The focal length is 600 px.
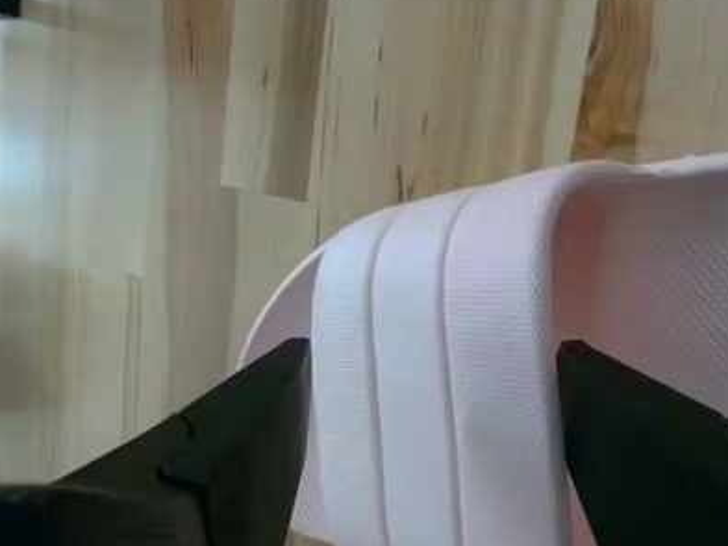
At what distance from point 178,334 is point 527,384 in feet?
0.588

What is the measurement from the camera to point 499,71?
16.3cm

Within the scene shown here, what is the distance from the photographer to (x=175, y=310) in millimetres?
251

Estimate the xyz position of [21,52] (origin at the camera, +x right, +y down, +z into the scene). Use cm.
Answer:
(-17.2, -11.1, 30.6)

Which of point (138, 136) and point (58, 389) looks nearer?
point (138, 136)

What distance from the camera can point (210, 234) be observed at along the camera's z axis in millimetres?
236

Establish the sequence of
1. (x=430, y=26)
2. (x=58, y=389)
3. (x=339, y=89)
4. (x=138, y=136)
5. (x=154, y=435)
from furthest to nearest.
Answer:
(x=58, y=389) → (x=138, y=136) → (x=339, y=89) → (x=430, y=26) → (x=154, y=435)

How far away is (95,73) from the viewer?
0.887 feet

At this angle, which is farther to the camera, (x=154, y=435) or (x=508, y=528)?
(x=508, y=528)

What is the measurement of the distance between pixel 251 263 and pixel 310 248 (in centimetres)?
3.0

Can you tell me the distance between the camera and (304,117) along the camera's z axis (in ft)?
0.668

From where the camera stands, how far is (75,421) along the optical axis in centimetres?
30.3

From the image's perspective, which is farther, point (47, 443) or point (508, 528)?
point (47, 443)

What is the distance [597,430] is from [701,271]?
6.8 cm

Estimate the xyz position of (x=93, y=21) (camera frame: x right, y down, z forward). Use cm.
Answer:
(-12.0, -11.2, 26.8)

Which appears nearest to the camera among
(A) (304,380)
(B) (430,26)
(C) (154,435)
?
(C) (154,435)

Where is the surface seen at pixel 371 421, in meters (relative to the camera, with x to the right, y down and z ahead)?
(0.002, 0.033, 0.132)

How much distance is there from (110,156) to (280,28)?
10.9 centimetres

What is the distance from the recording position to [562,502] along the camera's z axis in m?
0.104

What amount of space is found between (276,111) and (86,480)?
0.554 feet

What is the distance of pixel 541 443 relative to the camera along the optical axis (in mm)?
105

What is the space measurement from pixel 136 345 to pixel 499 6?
20.3 centimetres

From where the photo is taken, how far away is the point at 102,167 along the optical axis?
27.2 centimetres
